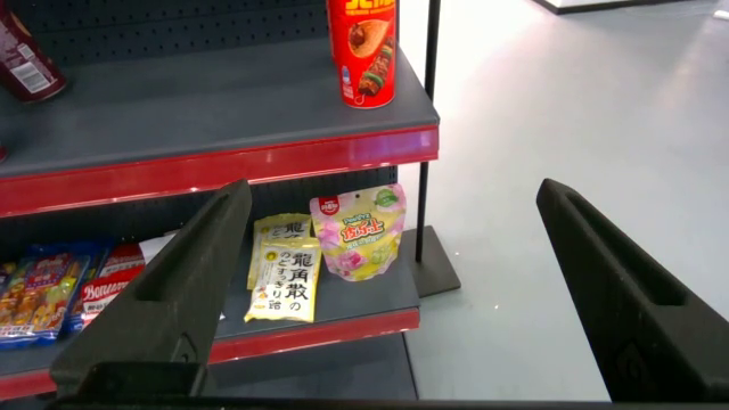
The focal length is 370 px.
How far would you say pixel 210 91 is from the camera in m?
0.51

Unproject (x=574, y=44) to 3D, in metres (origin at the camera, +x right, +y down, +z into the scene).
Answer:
(1.487, -1.118, 2.581)

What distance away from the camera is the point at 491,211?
1664 mm

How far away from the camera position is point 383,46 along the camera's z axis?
40.7cm

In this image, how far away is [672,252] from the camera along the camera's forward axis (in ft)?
4.98

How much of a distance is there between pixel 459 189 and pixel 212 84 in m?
1.40

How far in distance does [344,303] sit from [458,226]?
97.1 cm

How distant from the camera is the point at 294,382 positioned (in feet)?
3.62

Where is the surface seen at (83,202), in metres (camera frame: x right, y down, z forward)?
(-0.304, -0.004, 0.409)

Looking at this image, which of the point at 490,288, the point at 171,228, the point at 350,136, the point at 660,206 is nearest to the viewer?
the point at 350,136

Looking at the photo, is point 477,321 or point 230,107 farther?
point 477,321

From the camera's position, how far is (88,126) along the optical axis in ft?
1.50

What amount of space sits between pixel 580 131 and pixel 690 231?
27.69 inches

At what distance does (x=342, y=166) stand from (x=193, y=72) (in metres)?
0.31

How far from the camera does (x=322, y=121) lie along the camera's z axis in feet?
1.42

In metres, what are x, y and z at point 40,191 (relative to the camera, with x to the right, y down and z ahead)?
(-0.344, -0.015, 0.400)

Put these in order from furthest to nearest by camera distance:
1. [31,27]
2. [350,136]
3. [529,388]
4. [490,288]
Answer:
[490,288] > [529,388] > [31,27] > [350,136]

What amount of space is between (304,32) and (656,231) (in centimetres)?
171.0

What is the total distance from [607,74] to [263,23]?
8.240 feet

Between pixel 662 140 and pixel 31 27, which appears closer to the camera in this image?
pixel 31 27

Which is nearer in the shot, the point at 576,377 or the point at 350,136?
the point at 350,136

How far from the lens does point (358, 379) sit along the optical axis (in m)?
1.11

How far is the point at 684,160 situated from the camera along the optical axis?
186.2 cm
